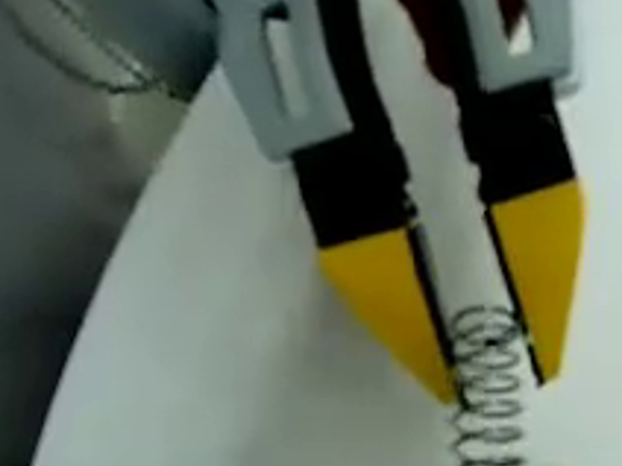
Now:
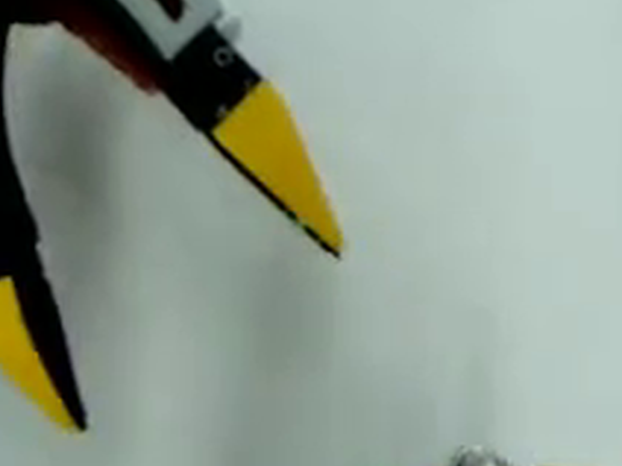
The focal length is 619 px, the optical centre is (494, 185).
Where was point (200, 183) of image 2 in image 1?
hidden
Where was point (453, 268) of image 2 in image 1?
out of view
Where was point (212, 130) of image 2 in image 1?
moved
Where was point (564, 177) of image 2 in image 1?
out of view
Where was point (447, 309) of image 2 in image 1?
out of view
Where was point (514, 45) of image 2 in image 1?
out of view
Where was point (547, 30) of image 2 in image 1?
out of view
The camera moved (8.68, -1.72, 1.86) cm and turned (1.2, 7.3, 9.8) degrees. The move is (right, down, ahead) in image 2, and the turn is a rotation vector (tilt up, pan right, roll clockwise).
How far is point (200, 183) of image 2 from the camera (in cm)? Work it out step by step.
In image 1: hidden, so can't triangulate
Depth: about 22.6 cm
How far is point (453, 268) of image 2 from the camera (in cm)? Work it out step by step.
In image 1: out of view, so can't triangulate
Depth: about 22.6 cm
